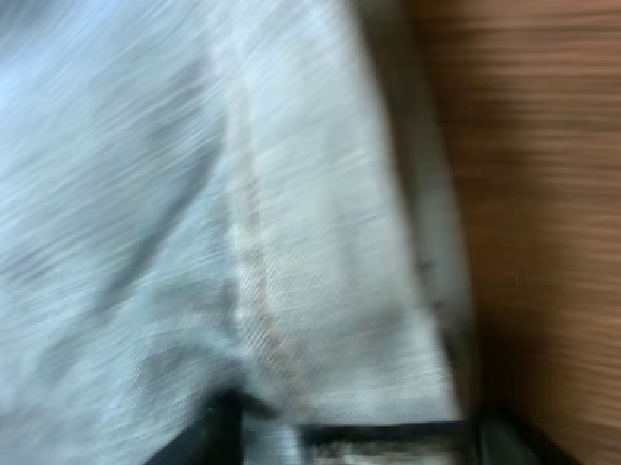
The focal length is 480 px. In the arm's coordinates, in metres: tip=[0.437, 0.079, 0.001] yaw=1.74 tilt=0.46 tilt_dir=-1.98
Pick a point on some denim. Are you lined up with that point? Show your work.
Denim: pixel (165, 258)
Spot straight below the gripper: (381, 408)
Error right in the image ≈ -0.060 m
Error up in the image ≈ 0.028 m
Image right, in the arm's axes = (cos(yaw), sin(yaw)) = (cos(1.74), sin(1.74)) = (-0.168, 0.986)
Image up, in the arm's axes = (-sin(yaw), cos(yaw)) = (-0.986, -0.168)
Move = error right × image right + error up × image up = -0.060 × (-0.168, 0.986) + 0.028 × (-0.986, -0.168) = (-0.018, -0.064) m
Target = tip + move = (0.437, 0.079) + (-0.018, -0.064) = (0.419, 0.015) m
Distance to move = √((-0.018)² + (-0.064)²) = 0.066 m
Lined up (within 0.02 m)? 0.066 ≥ 0.02, so no
